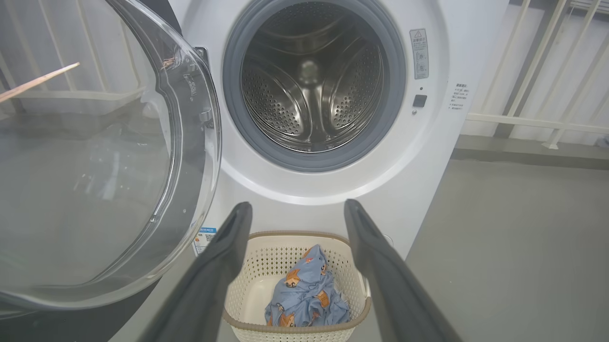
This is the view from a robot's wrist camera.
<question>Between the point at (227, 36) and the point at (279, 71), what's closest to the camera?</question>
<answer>the point at (227, 36)</answer>
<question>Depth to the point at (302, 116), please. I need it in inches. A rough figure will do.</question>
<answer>19 inches</answer>
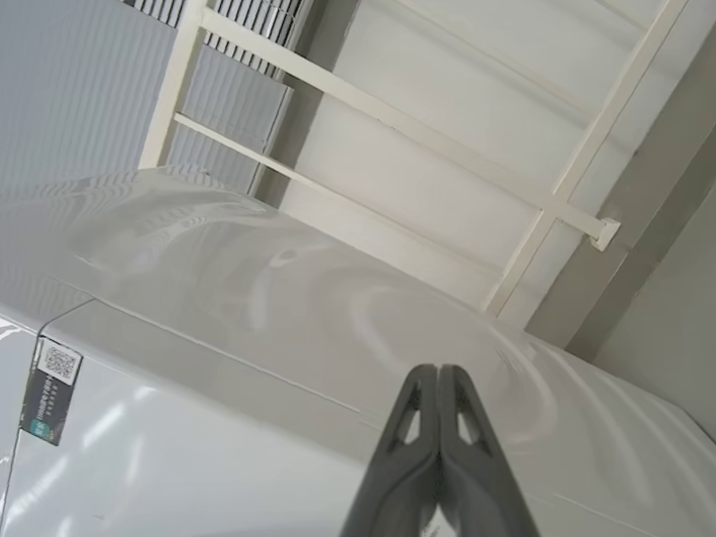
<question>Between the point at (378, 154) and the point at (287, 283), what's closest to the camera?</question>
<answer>the point at (287, 283)</answer>
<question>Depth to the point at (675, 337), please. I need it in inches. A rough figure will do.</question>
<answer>31 inches</answer>
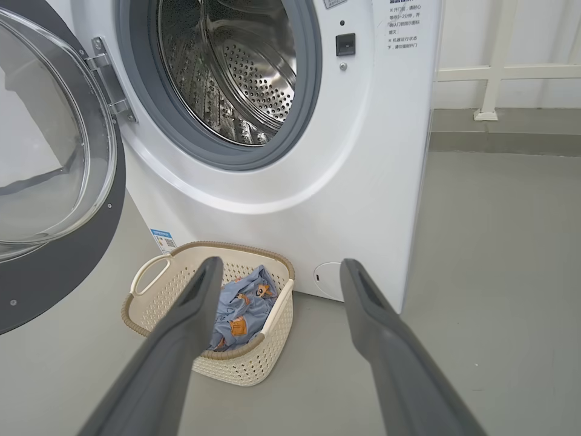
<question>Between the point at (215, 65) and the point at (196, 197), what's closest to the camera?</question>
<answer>the point at (196, 197)</answer>
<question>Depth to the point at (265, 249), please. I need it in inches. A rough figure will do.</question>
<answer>22 inches</answer>
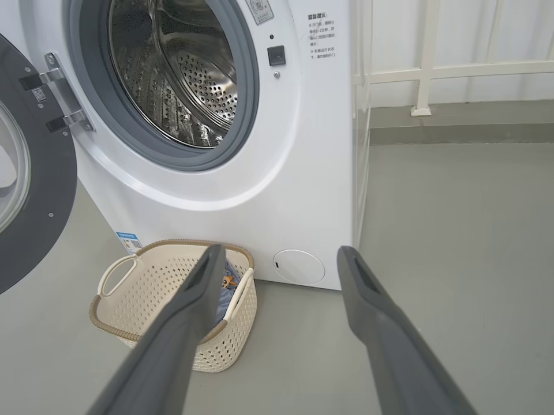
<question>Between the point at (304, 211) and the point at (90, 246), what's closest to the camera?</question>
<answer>the point at (304, 211)</answer>
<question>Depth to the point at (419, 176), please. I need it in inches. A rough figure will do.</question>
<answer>35 inches</answer>
